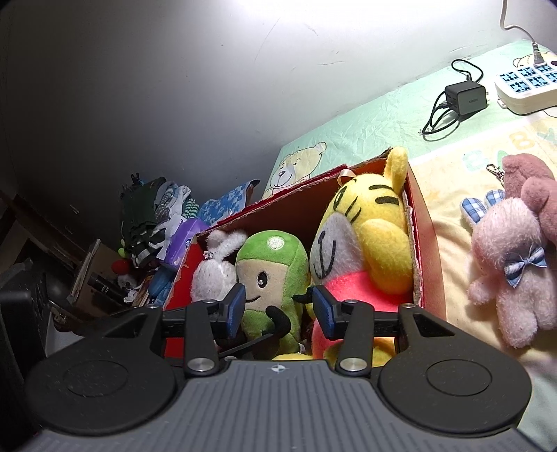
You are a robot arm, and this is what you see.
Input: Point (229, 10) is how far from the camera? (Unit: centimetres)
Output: 42.2
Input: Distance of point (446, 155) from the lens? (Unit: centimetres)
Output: 30.1
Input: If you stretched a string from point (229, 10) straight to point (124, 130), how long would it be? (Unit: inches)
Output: 22.5
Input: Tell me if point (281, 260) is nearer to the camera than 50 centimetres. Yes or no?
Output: yes
